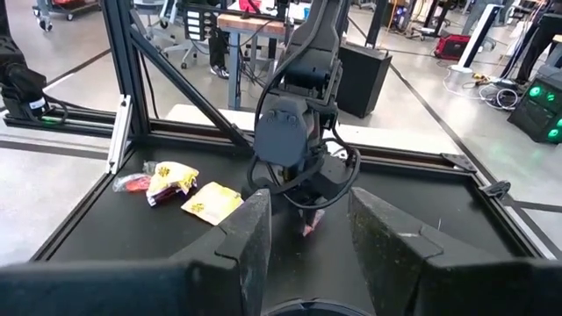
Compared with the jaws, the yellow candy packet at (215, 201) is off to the left.
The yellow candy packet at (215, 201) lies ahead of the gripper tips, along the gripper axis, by 0.333 m.
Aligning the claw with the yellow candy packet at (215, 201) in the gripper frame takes 0.121 m to the left and 0.187 m down.
